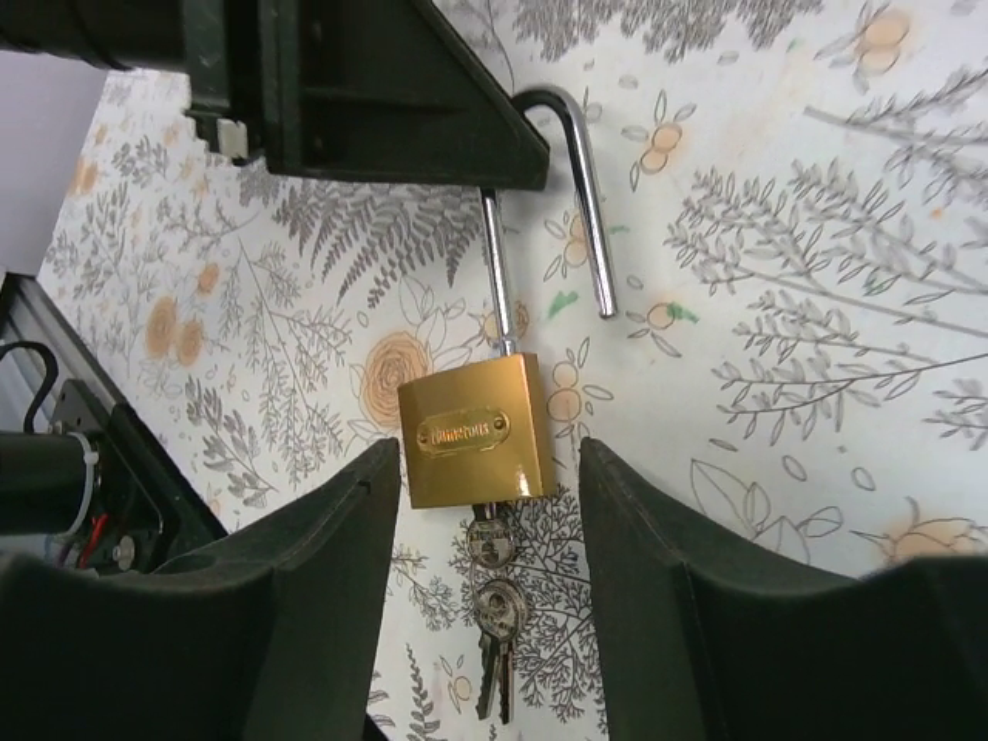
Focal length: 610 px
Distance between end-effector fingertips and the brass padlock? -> About 41 millimetres.
